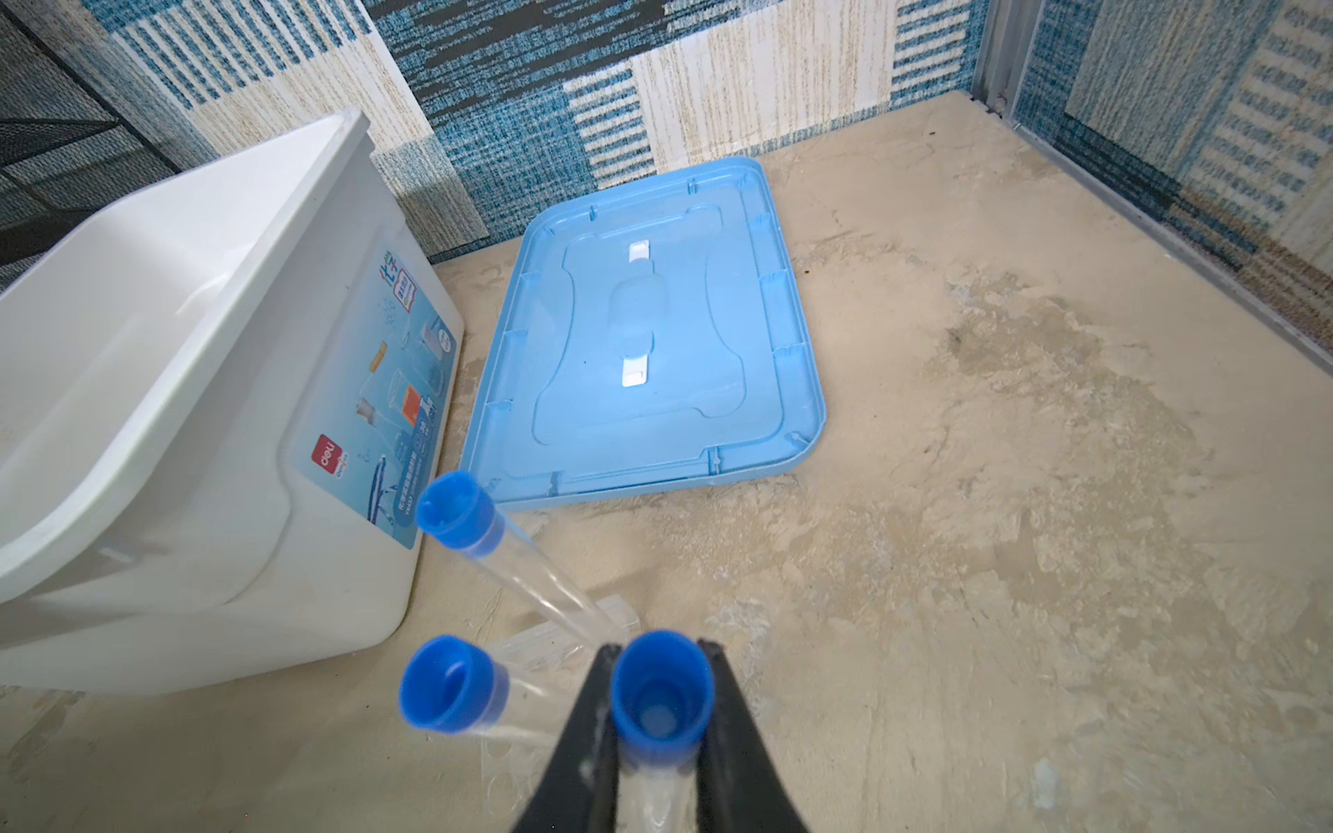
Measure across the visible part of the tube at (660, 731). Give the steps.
Physical span ≈ 1.3 cm
Endpoints: (617, 731), (704, 731)
Span in pixels = 704 - 617 = 87 px
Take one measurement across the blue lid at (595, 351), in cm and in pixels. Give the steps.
Physical span ≈ 25.3 cm
Endpoints: (482, 377), (800, 305)
Span in pixels = sqrt((800 - 482)^2 + (377 - 305)^2) = 326 px
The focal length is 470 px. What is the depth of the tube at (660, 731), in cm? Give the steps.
Depth = focal length * physical span / span in pixels = 470 * 1.3 / 87 = 7.0 cm
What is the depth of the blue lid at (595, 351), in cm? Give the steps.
Depth = focal length * physical span / span in pixels = 470 * 25.3 / 326 = 36.5 cm
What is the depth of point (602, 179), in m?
0.531
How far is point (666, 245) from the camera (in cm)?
42.9
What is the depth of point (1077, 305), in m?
0.293
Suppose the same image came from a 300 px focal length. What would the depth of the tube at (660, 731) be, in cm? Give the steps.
Depth = focal length * physical span / span in pixels = 300 * 1.3 / 87 = 4.5 cm
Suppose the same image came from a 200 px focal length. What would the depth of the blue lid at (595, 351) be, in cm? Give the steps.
Depth = focal length * physical span / span in pixels = 200 * 25.3 / 326 = 15.5 cm
